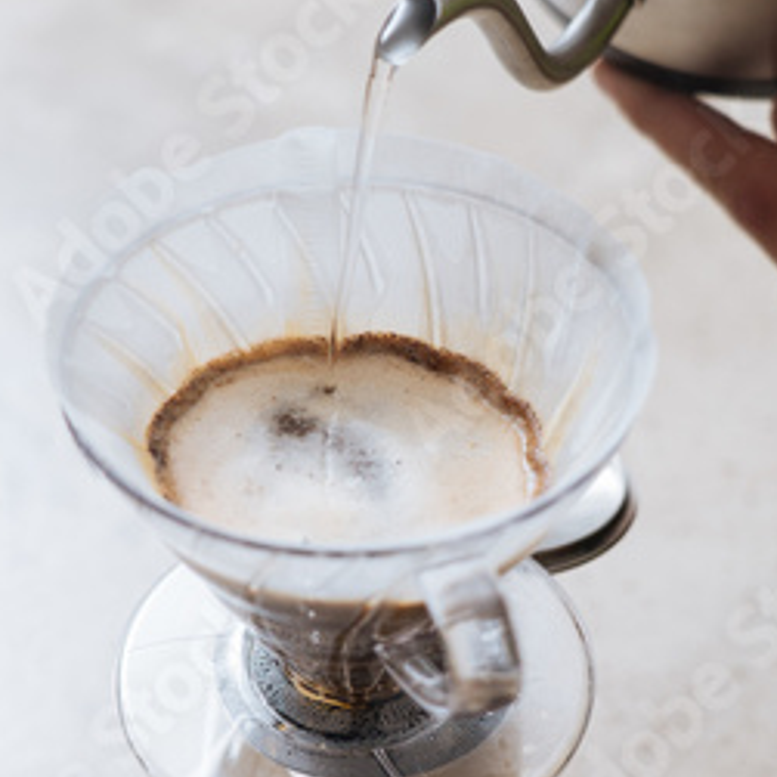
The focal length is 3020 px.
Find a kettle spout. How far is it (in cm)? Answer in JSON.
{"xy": [509, 23], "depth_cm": 60.6}
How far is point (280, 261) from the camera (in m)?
0.599
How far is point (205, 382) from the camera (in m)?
0.596
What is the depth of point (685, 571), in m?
0.774
